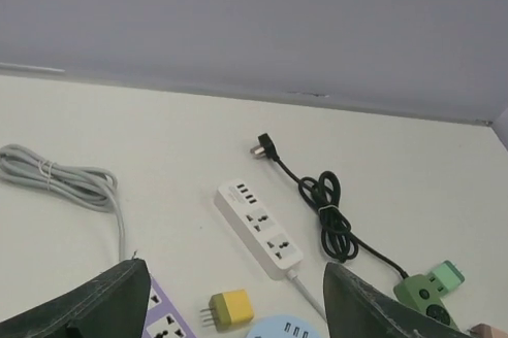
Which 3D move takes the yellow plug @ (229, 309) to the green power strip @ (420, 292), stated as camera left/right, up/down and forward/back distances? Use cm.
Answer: 27.1 centimeters right, 0.5 centimeters up, 9.4 centimeters forward
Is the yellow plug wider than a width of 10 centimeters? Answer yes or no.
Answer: No
